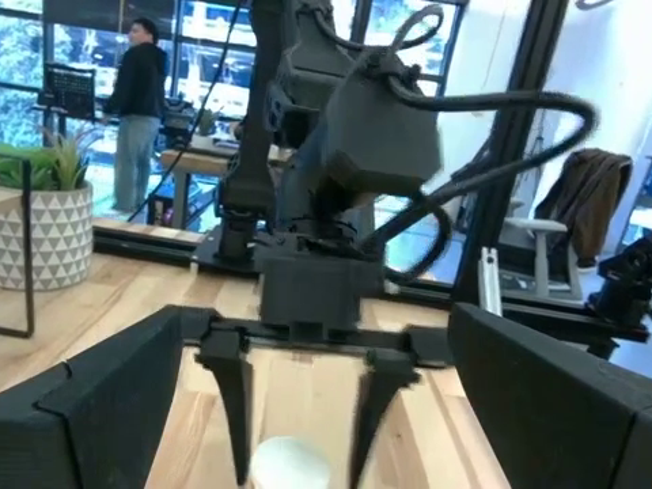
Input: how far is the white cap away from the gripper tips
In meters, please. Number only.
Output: 0.170
